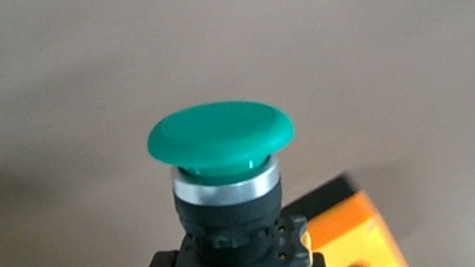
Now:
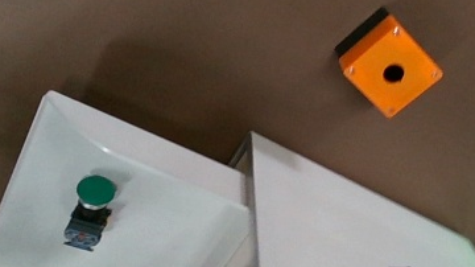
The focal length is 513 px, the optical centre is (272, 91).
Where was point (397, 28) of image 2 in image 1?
[373, 222]
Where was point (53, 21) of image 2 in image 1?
out of view
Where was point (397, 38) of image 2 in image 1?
[369, 235]
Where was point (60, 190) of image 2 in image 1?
out of view
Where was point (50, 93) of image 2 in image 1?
out of view
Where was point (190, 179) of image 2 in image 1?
out of view
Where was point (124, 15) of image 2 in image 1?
out of view
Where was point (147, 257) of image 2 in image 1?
out of view
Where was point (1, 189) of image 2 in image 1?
out of view
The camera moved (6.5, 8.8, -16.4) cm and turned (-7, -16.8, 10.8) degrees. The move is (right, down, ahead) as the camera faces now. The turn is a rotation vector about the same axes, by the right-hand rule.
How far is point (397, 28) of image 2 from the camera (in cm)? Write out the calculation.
In image 1: (373, 222)
Lens distortion: small
Without the rotation = (373, 222) rotated by (7, 16.8, -10.8) degrees = (559, 130)
Parallax in x = 559 − 397 = 162 px
Pixels from centre = 559 − 272 = 287 px
Depth = (focal length × move right − pixels from centre × move ahead) / parallax = (513 × 6.5 − 287 × (-16.4)) / 162 = (3334.5 − (-4706.8)) / 162 = 8041.3 / 162 = 49.6 cm
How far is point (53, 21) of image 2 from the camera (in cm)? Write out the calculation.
In image 1: out of view, so can't triangulate
Depth by eye ≈ 54.7 cm
